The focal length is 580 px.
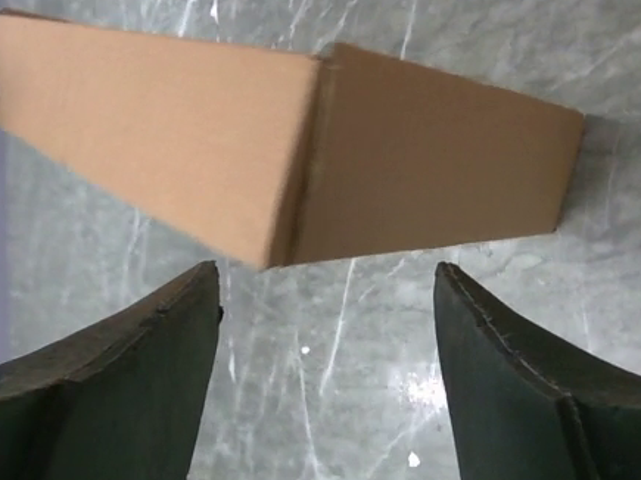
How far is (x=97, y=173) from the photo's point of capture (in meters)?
0.222

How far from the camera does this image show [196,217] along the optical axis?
0.177 metres

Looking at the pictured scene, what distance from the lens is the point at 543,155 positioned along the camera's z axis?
10.00 inches

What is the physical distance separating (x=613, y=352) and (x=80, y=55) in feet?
0.901

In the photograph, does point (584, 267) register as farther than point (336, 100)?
Yes

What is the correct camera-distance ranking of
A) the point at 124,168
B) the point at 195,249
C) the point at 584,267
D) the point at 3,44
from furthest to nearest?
the point at 195,249, the point at 3,44, the point at 584,267, the point at 124,168

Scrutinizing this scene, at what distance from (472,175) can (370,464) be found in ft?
0.769

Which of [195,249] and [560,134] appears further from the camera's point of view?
[195,249]

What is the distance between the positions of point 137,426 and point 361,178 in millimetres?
100

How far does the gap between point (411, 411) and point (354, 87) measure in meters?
0.249

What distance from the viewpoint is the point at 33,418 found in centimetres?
6.4

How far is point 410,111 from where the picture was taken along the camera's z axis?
17.9 centimetres

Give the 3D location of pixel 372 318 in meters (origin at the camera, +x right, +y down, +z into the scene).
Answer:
(0.033, 0.050, 0.374)

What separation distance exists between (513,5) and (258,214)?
0.731 feet

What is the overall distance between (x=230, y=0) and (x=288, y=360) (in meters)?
0.295

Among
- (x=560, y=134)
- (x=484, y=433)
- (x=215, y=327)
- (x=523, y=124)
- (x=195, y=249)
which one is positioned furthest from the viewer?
(x=195, y=249)

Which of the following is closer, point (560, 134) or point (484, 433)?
point (484, 433)

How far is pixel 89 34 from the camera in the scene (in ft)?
0.766

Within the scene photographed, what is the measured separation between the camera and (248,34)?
1.499ft

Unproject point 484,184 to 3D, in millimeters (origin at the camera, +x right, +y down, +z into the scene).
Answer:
(65, -22, 225)

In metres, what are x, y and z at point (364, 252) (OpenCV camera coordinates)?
(0.014, 0.004, 0.183)

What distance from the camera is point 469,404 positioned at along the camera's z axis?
104mm

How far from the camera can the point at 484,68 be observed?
0.315 metres
